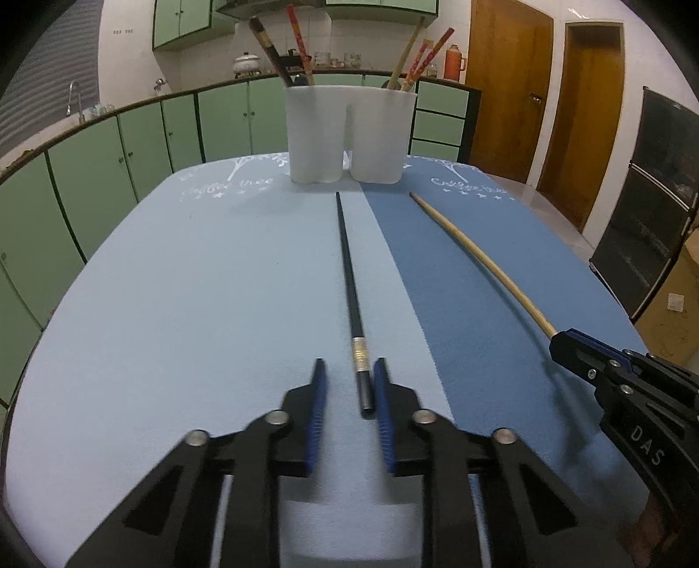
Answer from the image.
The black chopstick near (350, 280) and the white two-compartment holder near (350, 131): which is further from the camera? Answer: the white two-compartment holder
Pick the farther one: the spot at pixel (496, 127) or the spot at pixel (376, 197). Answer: the spot at pixel (496, 127)
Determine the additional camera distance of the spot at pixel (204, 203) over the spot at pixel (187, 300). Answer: 0.108 m
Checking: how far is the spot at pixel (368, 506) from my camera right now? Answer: 0.083 m
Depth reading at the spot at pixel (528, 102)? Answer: 1.603 m
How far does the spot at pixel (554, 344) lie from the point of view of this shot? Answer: 0.123 m
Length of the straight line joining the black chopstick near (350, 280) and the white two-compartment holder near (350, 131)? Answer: 0.209 m
